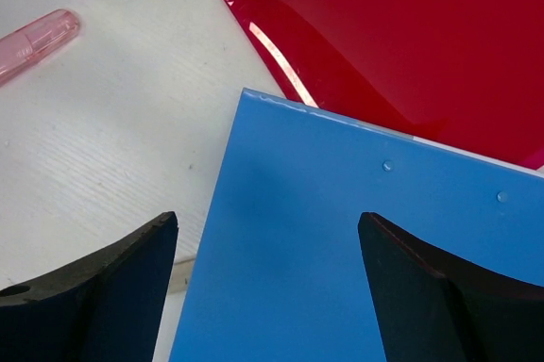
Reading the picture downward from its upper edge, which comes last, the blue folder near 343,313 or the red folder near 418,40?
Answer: the blue folder
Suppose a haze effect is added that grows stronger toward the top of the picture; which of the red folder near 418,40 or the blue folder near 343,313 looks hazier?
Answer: the red folder
